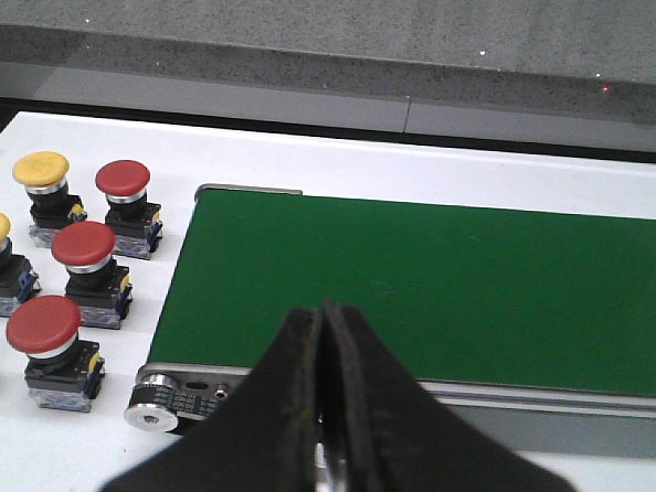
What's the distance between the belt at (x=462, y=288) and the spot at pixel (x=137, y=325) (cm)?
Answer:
approximately 23.0 cm
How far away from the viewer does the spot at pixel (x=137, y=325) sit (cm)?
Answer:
approximately 39.4 cm
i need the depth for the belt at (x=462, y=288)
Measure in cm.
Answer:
approximately 35.1 cm
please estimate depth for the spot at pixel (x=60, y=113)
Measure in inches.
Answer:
approximately 22.7 in
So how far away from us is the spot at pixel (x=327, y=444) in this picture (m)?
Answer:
approximately 0.112 m
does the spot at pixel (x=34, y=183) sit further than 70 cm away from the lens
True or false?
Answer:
false
